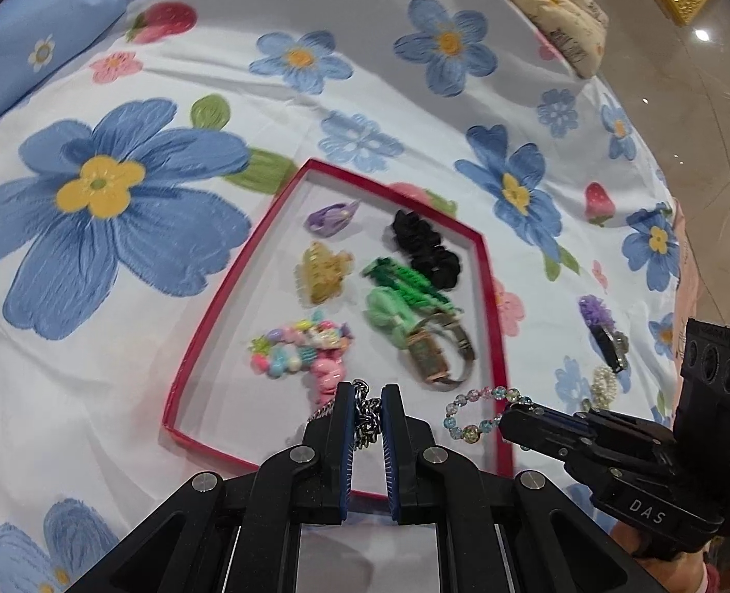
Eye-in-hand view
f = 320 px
Q1. If I'm looking through this camera, how far away is point (335,190)? (in cm)
A1. 31.8

Q2. Compute the depth of the red-rimmed tray near (485,283) in camera coordinates. (in cm)
A2. 30.0

Q3. the purple hair clip near (593,309) vs the black scrunchie near (425,248), which is further away
A3. purple hair clip

Q4. Estimate the distance from the camera to point (199,302). (in cm)
A4. 18.2

Q5. Compute the depth of point (455,185) in camera coordinates. (in cm)
A5. 41.3

Q6. Along the viewing direction, how far away is point (108,415)? (in cm)
A6. 11.7

Q7. Check whether point (437,357) lies at a greater depth than point (640,283). Answer yes or no.
A7. no

Q8. How far does the camera sit from point (290,330)? (in cm)
A8. 20.1

